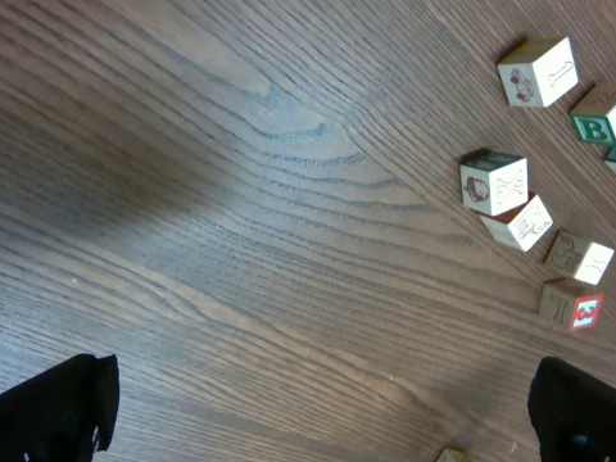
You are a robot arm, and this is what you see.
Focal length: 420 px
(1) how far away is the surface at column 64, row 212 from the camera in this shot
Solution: Somewhere near 0.208 m.
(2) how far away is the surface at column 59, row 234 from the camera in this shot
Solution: Somewhere near 0.210 m.
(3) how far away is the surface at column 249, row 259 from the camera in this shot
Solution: Somewhere near 0.250 m.
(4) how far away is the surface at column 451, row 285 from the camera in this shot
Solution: Somewhere near 0.313 m.
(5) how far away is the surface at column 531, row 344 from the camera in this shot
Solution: Somewhere near 0.370 m.
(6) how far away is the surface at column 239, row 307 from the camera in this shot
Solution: Somewhere near 0.258 m.
